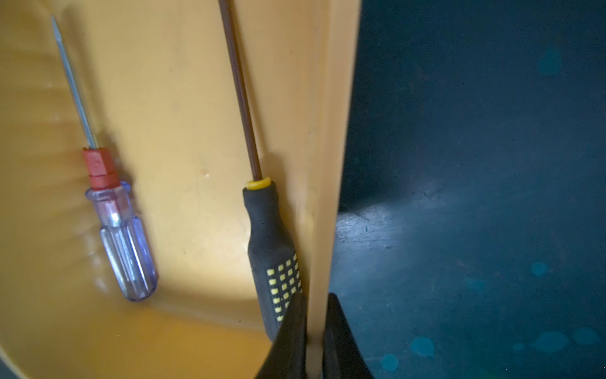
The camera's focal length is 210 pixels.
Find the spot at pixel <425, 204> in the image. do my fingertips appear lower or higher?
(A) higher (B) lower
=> (B) lower
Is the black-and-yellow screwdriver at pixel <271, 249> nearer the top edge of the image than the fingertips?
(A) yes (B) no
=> (A) yes
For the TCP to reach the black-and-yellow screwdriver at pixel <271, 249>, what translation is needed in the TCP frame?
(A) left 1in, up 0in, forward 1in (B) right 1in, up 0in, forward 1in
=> (A) left 1in, up 0in, forward 1in
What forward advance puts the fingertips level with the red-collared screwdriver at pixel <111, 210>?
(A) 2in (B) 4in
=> (A) 2in
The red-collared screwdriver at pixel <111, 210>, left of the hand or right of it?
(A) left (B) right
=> (A) left
